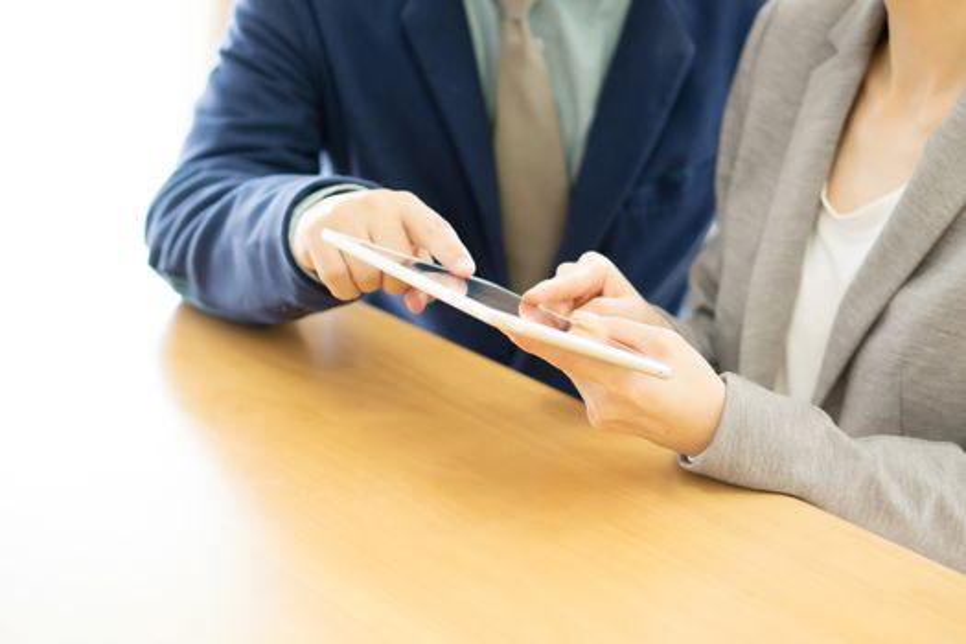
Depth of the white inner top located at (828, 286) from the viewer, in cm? Around 107.3 centimeters.
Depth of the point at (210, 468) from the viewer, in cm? Around 91.7 centimeters.
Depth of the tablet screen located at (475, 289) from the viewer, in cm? Around 92.0 centimeters.
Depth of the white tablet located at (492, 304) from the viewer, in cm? Around 88.7 centimeters.
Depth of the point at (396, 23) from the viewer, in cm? Around 118.9 centimeters.
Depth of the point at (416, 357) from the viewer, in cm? Around 105.0 centimeters.
